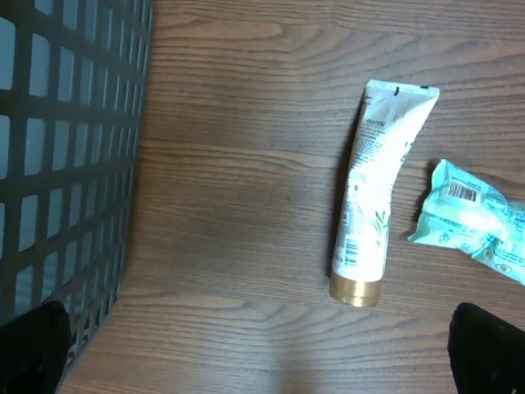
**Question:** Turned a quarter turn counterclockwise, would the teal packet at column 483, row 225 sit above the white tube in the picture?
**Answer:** yes

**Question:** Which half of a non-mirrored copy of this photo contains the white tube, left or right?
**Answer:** right

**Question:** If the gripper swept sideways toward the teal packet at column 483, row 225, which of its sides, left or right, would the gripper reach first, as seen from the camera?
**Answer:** left

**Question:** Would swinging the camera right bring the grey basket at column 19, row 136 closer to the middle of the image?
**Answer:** no

